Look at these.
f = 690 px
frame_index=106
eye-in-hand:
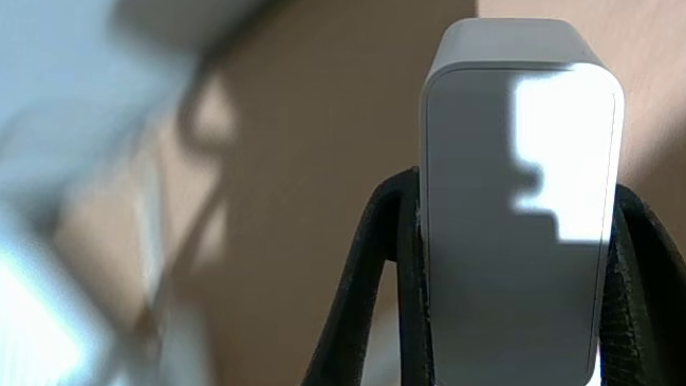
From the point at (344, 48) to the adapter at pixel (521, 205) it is 218 millimeters.
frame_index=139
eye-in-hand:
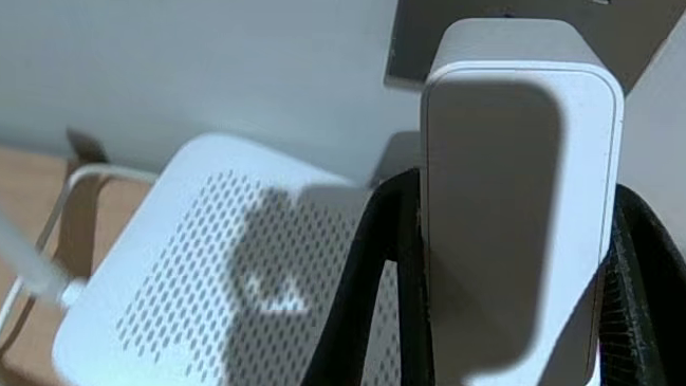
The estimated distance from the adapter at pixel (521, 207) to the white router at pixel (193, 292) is 204 millimeters.
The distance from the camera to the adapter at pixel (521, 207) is 99 millimeters.
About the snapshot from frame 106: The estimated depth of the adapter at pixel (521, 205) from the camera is 100 millimeters.
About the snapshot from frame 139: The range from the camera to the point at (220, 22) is 248 millimeters.
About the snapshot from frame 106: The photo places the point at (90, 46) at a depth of 246 millimeters.
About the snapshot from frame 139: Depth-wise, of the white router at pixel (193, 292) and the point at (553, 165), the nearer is the point at (553, 165).
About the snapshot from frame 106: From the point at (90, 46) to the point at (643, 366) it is 217 millimeters.
